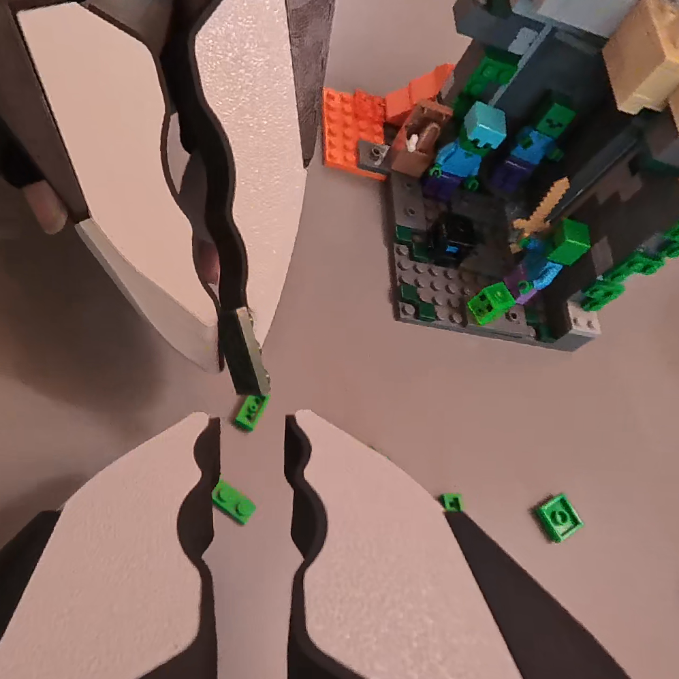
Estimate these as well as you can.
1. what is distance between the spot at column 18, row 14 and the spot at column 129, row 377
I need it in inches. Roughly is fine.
4 in.
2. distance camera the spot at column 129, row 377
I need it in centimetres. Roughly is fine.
19 cm.
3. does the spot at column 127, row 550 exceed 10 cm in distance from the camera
No.
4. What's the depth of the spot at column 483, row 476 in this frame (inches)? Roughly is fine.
9 in.
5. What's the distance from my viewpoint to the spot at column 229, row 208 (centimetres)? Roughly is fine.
15 cm.
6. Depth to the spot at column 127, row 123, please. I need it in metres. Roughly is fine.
0.13 m.
